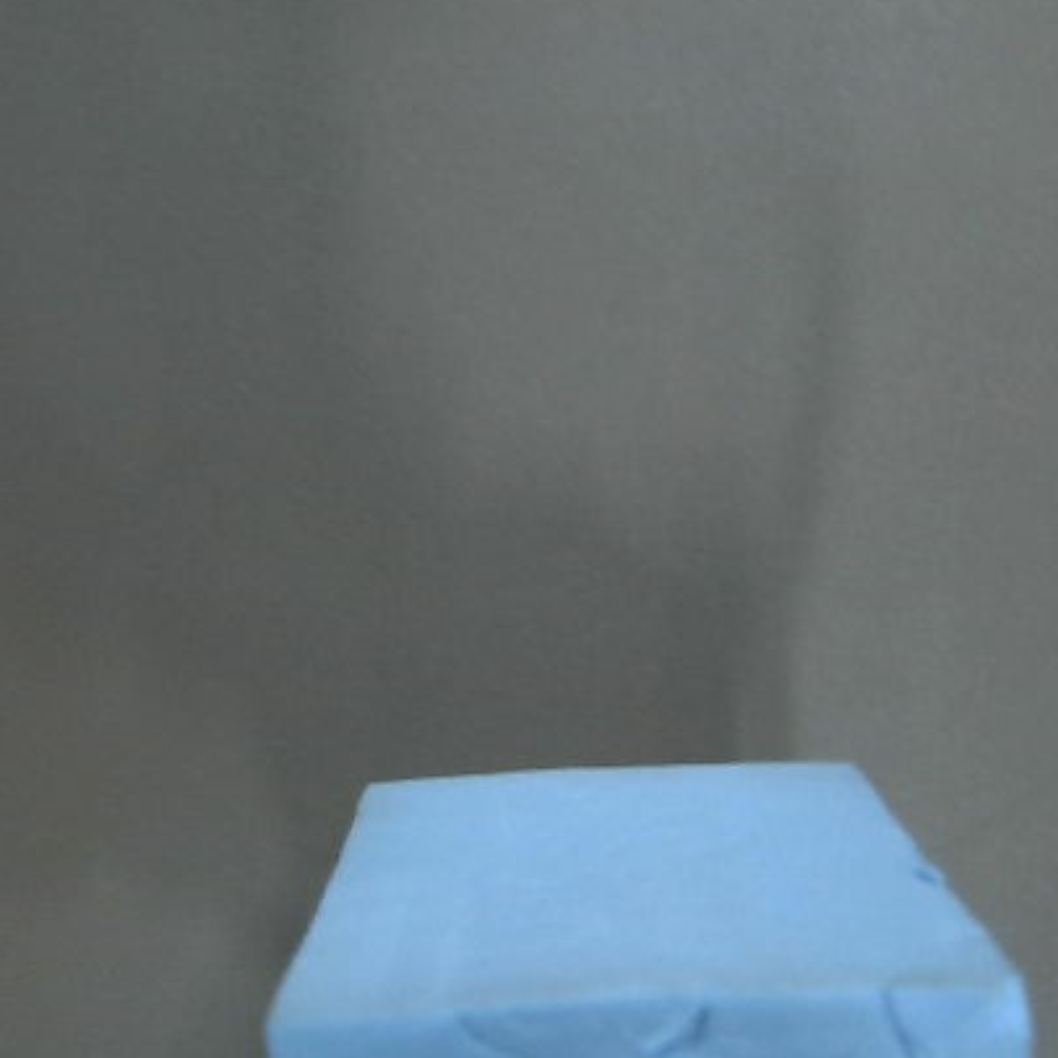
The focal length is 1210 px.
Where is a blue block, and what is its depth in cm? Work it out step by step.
Position in the image: (684, 936)
Edges: (306, 935), (988, 935)
Apparent span = 988 - 306 = 682 px
Physical span ~ 6.4 cm
Depth = focal length * physical span / apparent span = 1210 * 6.4 / 682 = 11.4 cm
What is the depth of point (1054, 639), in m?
0.20
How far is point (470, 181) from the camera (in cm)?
19.1
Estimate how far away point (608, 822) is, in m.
0.14
